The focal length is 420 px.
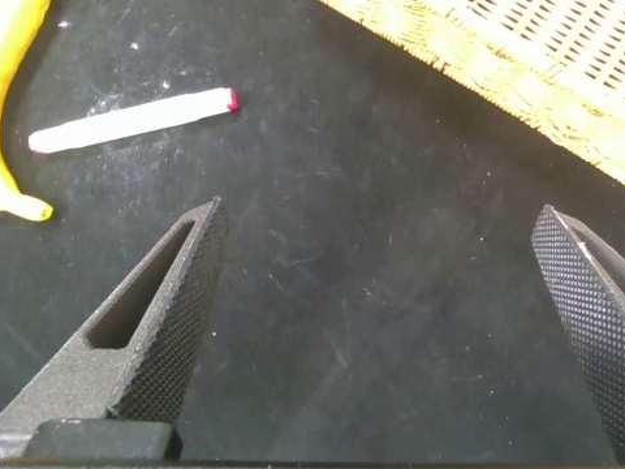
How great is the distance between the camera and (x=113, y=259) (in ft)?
1.007

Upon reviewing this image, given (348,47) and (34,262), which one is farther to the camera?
(34,262)

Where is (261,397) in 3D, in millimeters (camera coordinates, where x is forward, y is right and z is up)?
(274, -33, -105)

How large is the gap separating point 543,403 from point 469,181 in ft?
0.453

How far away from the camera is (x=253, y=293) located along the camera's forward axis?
0.281 m

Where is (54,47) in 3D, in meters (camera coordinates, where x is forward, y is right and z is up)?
(0.331, -0.192, 0.139)

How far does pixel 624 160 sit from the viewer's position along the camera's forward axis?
0.702 feet

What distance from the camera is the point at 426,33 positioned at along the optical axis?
0.235 m

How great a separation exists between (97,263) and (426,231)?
229 mm

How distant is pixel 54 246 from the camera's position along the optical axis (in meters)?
0.318

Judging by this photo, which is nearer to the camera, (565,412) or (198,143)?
(565,412)

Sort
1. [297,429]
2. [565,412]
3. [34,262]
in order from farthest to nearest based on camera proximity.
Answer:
[34,262] > [297,429] > [565,412]

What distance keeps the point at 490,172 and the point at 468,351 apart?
0.109 metres

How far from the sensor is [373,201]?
26.7 cm

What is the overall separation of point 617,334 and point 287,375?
21.5 centimetres

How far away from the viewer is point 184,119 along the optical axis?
0.298 metres

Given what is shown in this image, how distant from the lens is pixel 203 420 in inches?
11.11

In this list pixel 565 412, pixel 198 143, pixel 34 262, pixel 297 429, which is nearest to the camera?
pixel 565 412

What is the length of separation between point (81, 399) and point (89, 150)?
29.1 centimetres

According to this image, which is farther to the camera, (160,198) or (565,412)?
(160,198)

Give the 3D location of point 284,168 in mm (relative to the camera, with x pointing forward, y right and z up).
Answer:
(283, -18, 43)

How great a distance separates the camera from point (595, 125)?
0.655 feet

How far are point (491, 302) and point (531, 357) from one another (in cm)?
3.9
